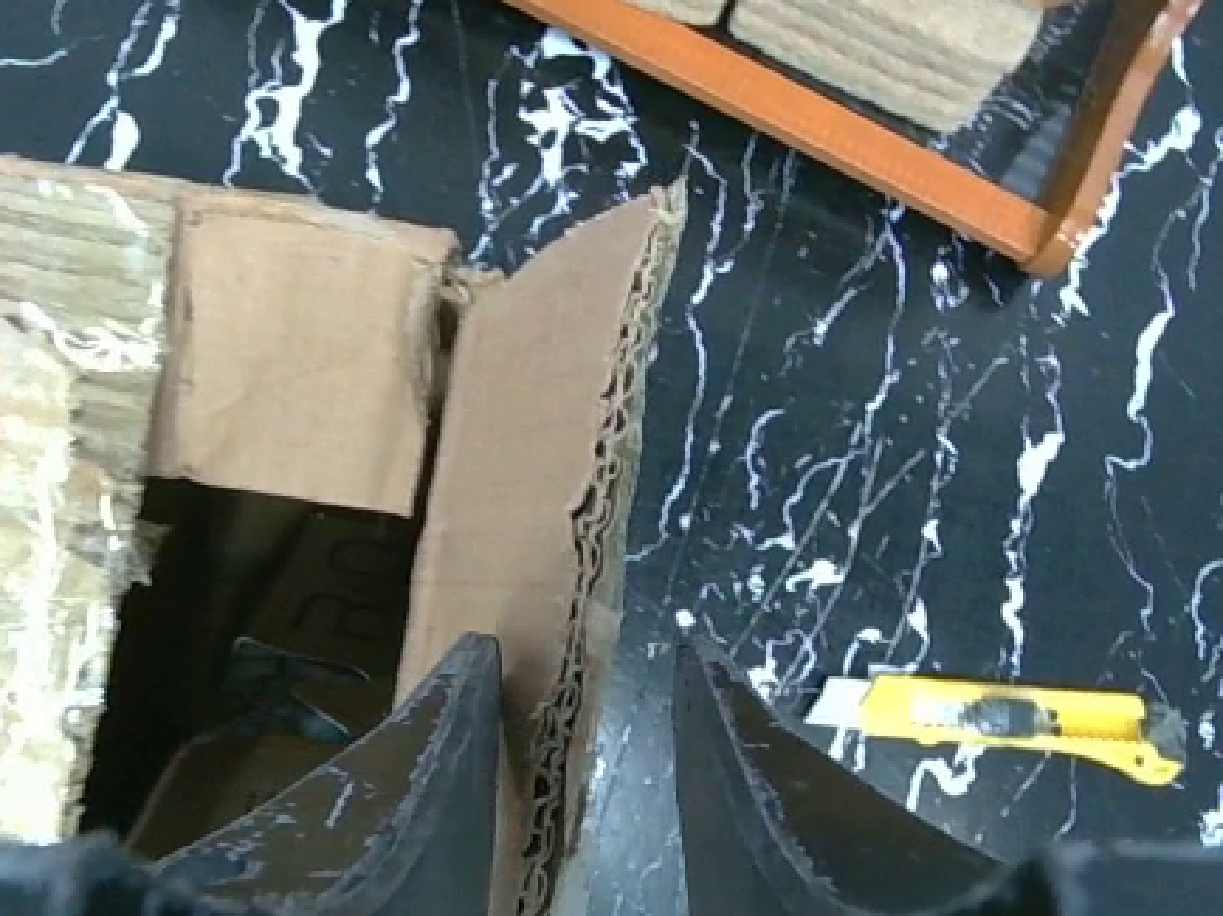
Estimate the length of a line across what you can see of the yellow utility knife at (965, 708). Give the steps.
Actual span ≈ 14.3 cm
Endpoints: (827, 684), (1185, 747)
Apparent span = sqrt((1185 - 827)^2 + (747 - 684)^2) = 364 px
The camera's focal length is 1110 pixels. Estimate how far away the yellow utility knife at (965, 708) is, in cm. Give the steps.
Depth = focal length * actual span / apparent span = 1110 * 14.3 / 364 = 43.6 cm
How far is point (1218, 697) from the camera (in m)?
0.435
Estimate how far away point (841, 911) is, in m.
0.063
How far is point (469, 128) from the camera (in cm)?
42.4
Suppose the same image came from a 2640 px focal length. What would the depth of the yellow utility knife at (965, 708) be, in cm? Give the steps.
Depth = focal length * actual span / apparent span = 2640 * 14.3 / 364 = 103.7 cm
